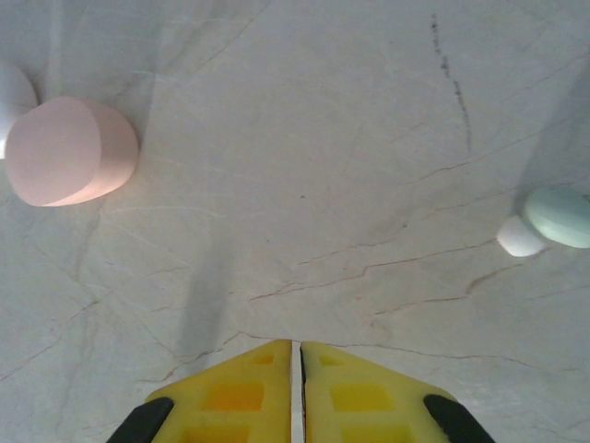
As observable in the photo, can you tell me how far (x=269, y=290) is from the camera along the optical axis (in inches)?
5.79

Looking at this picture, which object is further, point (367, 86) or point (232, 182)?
point (232, 182)

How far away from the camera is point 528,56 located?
108mm

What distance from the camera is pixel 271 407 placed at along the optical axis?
0.060m

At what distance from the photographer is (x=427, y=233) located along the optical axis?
0.123m

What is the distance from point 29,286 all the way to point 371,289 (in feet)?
0.619

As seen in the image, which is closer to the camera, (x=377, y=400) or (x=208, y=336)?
(x=377, y=400)

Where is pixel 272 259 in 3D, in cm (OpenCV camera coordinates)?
(-0.7, 1.5, 14.5)

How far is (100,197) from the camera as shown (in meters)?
0.175

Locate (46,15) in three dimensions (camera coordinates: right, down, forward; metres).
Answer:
(-0.120, -0.102, 0.177)

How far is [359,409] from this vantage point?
0.072 metres

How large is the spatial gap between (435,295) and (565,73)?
7.8cm

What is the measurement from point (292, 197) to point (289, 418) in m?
0.088

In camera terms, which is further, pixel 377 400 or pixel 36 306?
pixel 36 306

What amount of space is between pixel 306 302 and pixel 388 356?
0.036 m

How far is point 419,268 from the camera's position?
0.411ft

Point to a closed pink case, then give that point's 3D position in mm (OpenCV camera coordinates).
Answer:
[64, 151], at (-92, -29, 146)

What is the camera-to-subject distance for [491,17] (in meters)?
0.111
